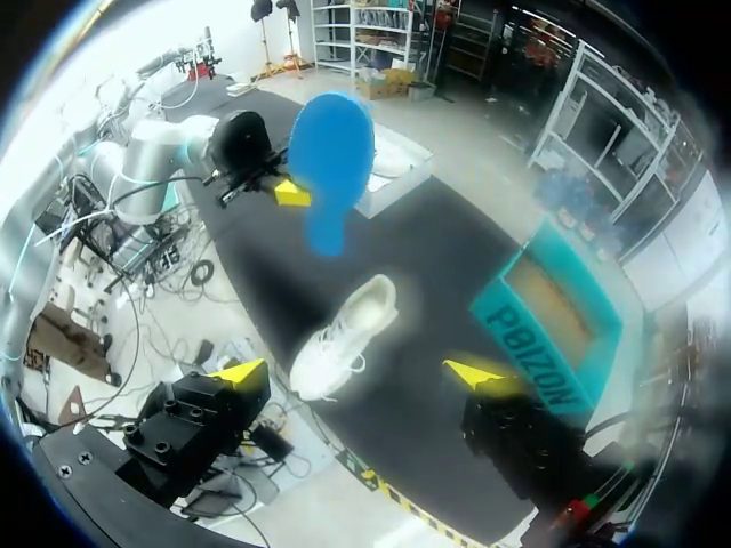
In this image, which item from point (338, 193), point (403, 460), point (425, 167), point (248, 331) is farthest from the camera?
point (248, 331)

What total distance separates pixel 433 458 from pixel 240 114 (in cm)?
66.8

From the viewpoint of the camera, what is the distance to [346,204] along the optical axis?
0.734 ft

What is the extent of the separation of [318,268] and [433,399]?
1.309ft

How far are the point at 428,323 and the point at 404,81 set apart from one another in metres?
3.471

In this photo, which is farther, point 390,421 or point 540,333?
point 390,421

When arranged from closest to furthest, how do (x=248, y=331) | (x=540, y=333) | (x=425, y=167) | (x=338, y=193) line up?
(x=338, y=193) → (x=540, y=333) → (x=425, y=167) → (x=248, y=331)

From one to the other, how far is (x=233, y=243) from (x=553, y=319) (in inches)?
36.71

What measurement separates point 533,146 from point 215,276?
366.5cm

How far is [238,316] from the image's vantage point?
1.288m

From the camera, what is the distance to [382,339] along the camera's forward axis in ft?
1.650

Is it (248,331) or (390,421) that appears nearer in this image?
(390,421)

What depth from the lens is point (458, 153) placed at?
2.074 metres

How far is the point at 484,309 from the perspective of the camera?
482mm

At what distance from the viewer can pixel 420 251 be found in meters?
0.600

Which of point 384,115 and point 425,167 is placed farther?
point 384,115

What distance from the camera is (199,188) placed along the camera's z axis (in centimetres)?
73.2

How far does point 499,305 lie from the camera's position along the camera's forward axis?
429 mm

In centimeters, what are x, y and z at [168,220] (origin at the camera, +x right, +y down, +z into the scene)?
(-158.1, -46.6, 151.7)

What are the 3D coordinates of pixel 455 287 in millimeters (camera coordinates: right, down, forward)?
(237, 26, 557)

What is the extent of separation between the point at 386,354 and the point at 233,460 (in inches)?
36.93

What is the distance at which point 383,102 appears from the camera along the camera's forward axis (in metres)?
2.588

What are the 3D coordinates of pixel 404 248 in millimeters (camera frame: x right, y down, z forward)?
(119, -72, 605)
